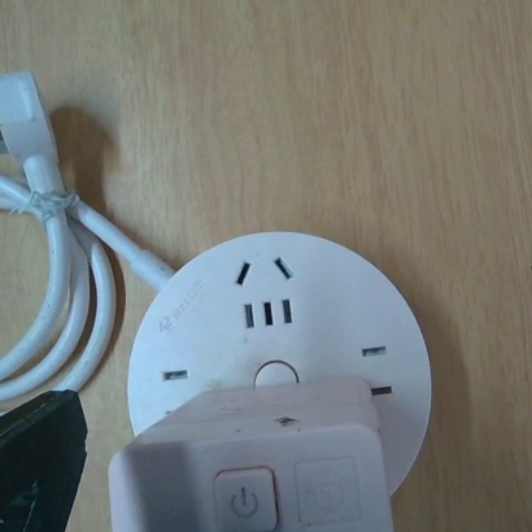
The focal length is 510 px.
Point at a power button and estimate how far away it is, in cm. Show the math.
Pixel: (252, 482)
Edge pixels: (215, 504), (276, 498)
Span in the image = √((276 - 215)² + (504 - 498)²) = 61 px
Actual span ≈ 1.2 cm
Depth = focal length · actual span / span in the image = 510 · 1.2 / 61 = 10.0 cm
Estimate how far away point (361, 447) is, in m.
0.104
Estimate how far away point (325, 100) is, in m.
0.207
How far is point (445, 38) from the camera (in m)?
0.207
